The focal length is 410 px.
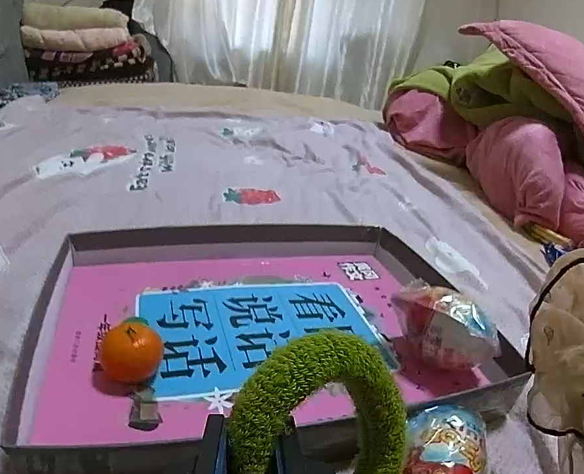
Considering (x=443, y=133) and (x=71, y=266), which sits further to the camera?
(x=443, y=133)

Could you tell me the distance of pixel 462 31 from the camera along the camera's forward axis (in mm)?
746

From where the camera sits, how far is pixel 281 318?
28.6 centimetres

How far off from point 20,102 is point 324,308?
37.11 inches

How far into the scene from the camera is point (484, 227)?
531mm

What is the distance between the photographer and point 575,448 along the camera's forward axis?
0.13 m

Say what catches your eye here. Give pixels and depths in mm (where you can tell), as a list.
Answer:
- green fuzzy hair ring [319, 384]
- shallow box [38, 345]: 200 mm
- wrapped toy egg [446, 324]: 234 mm
- pink book [104, 292]: 287 mm

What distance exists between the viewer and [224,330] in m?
0.26

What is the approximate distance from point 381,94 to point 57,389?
10.398ft

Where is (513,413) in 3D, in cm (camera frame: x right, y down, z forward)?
(15.8, 11.2, 23.2)

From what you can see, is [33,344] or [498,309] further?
[498,309]

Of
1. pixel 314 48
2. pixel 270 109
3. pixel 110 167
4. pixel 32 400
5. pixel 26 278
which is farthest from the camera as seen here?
pixel 314 48

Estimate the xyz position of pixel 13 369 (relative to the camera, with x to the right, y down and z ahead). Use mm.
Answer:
(-174, 75, 200)

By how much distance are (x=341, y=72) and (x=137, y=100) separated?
6.858ft

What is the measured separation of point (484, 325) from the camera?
233 mm

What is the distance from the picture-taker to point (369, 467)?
0.12m

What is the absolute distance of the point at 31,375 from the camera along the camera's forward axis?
17.8cm

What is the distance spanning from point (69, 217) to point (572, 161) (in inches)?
33.94
